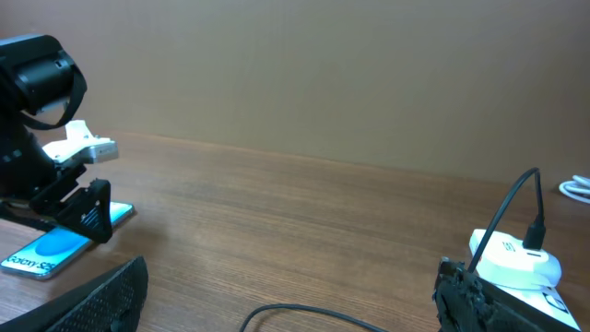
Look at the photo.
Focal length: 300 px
**Question:** left shift needed to align gripper with the white adapter @ (519, 267)? Return JSON.
**Answer:** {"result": false}

**Question:** Along the gripper's pointing direction, would the phone lie beyond a 8cm advance? Return JSON.
**Answer:** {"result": true}

**Question:** The phone is on the left or the right of the end effector? Return JSON.
**Answer:** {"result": "left"}

